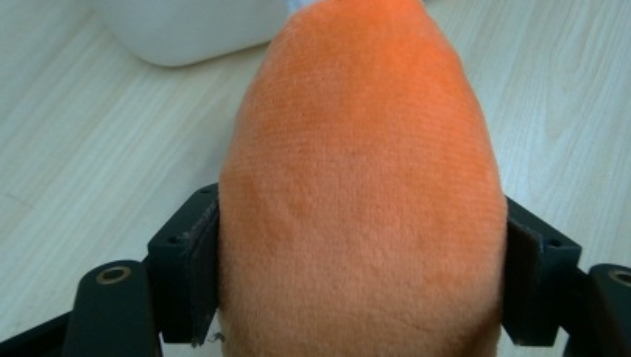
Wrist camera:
distance camera to the point at (84, 120) (centimeters) ... 20
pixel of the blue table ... no blue table in this image
depth to the point at (536, 173) (centimeters) ... 20
measured depth of the orange plush drumstick near (359, 189) (centimeters) ... 7
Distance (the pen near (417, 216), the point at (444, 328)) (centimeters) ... not in this picture
